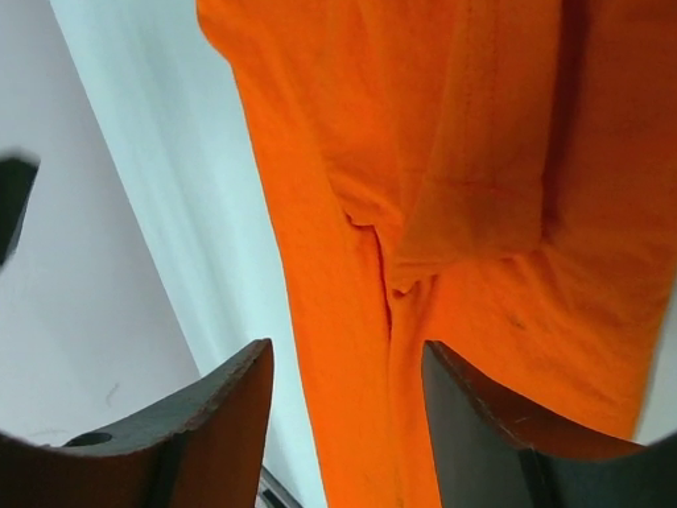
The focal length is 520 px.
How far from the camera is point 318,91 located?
0.758 feet

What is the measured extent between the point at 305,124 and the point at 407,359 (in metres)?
0.128

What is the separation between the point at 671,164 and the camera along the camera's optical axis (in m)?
0.132

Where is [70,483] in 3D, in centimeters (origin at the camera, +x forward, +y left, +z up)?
(4.8, 2.6, -2.2)

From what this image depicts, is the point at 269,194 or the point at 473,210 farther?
the point at 269,194

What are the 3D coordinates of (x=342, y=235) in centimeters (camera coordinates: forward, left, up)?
(26.8, -0.1, 1.0)

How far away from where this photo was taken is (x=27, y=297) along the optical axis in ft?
2.230

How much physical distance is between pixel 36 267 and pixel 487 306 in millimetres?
670

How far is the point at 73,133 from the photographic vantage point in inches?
26.72

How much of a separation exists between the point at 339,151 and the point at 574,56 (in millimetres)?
114

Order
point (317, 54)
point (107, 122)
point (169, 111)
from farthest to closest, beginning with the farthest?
point (107, 122) → point (169, 111) → point (317, 54)

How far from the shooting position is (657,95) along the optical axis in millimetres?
128

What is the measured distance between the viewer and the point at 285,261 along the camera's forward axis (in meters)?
0.338

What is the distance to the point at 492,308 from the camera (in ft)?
0.659

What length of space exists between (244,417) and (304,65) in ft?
0.583

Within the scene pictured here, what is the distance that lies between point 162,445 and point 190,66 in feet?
1.115

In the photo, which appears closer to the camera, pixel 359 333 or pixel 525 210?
pixel 525 210

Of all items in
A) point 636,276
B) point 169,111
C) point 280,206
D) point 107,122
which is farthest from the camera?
point 107,122

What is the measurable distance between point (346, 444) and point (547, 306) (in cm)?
24.6

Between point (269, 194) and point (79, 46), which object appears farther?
point (79, 46)

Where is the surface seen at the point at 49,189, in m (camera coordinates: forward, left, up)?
(0.673, 0.388, 0.086)

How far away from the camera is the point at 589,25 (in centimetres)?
13.5

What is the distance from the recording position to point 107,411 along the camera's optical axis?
769 millimetres
